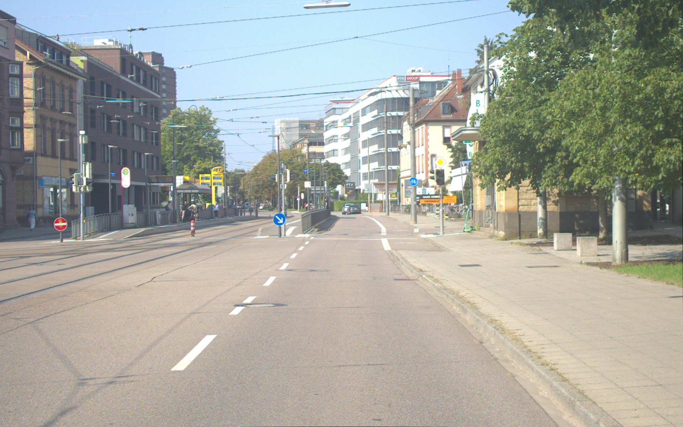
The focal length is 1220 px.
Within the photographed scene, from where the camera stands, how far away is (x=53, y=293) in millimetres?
22060

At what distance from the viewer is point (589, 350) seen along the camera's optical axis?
1158 cm

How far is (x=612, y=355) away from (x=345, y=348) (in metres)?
2.93

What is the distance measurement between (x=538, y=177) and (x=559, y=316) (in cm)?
3111

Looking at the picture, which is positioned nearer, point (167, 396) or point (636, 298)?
point (167, 396)

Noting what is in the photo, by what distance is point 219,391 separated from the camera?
9.83m

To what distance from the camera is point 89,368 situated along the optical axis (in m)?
11.4

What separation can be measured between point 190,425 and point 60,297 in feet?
43.3

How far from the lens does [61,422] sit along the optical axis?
850cm

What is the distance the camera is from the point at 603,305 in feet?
52.7

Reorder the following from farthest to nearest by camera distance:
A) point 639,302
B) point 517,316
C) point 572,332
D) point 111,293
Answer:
point 111,293 → point 639,302 → point 517,316 → point 572,332

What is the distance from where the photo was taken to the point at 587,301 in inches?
670

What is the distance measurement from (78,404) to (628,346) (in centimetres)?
536

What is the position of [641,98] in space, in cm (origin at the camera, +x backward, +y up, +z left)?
(-2653, 240, -657)

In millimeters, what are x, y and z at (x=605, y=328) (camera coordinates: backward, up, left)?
(-13242, -1291, -2891)

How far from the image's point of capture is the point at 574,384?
31.2 ft

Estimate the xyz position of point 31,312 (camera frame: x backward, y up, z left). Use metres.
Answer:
(-17.98, -1.51, 4.54)

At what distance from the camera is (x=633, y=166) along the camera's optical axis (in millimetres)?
25914

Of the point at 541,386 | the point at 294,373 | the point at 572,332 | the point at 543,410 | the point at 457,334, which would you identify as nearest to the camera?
the point at 543,410

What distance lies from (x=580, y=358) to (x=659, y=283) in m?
9.37

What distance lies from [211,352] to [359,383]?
2.58m

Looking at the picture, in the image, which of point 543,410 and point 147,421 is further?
point 543,410

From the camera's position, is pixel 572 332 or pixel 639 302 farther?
pixel 639 302
